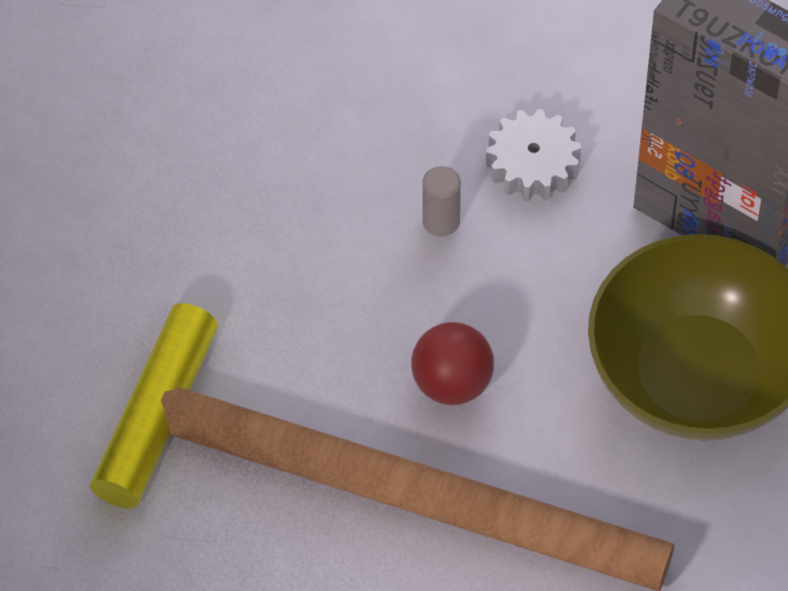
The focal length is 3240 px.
what is distance of the gear near (x=533, y=155) to the camera
In m, please. 1.74 m
Please determine how far apart the cylinder near (x=441, y=201) and the point at (x=213, y=588) are. In m, please. 0.24 m
Can you measure the point at (x=778, y=0) to the ball near (x=452, y=363) in m? 0.32 m
depth of the bowl near (x=694, y=336)
In m, please. 1.69 m
At what distance from the camera does the ball near (x=452, y=363) appear in m? 1.64 m
depth from camera for the point at (x=778, y=0)
In m, please. 1.81 m
